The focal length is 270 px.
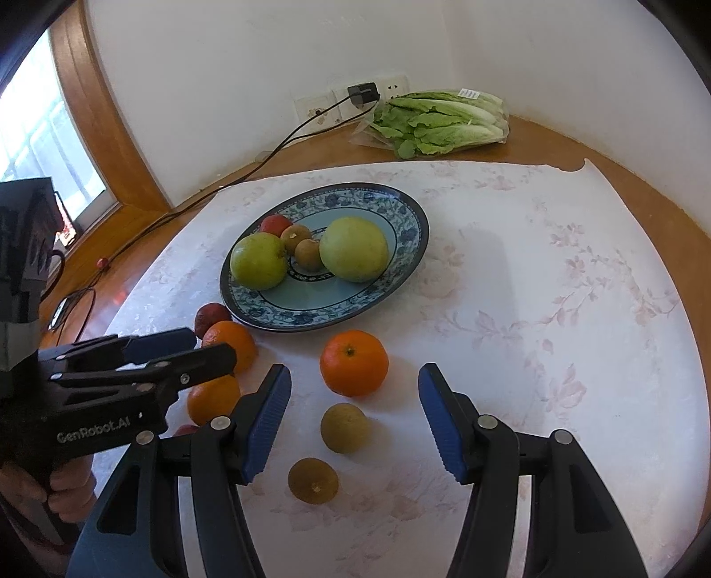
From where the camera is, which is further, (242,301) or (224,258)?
(224,258)

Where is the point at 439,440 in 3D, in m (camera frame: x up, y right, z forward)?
(-0.050, 0.029, 0.083)

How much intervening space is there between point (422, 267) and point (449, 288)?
0.091ft

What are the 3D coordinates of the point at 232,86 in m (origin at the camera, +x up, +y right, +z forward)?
(0.412, -0.241, 0.378)

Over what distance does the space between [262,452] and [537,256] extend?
0.212m

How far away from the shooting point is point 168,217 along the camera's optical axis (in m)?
0.450

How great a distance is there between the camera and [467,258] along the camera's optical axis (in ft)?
0.626

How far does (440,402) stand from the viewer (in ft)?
0.289

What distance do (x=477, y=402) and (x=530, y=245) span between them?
13.4 centimetres

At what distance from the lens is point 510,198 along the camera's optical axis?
226 mm

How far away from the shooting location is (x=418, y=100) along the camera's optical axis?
31.1 centimetres

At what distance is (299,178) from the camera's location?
0.363 m

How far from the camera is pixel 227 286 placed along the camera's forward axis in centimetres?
20.6

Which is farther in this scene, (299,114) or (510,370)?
(299,114)

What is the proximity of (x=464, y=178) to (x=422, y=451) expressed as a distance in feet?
0.883

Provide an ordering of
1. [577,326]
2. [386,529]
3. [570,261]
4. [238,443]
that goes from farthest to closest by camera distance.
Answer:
[570,261], [577,326], [386,529], [238,443]

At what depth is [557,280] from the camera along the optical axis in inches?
6.16

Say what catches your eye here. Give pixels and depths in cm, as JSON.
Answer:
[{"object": "orange", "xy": [354, 363], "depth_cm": 12.9}]
